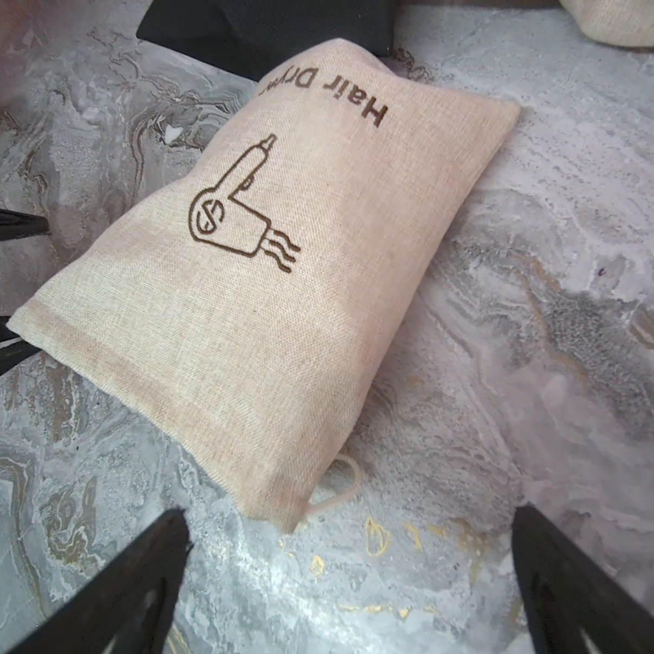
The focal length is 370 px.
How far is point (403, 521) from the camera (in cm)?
18.1
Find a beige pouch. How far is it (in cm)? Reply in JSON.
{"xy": [229, 309], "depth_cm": 16.8}
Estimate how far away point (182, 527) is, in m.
0.094
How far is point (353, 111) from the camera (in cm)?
18.5
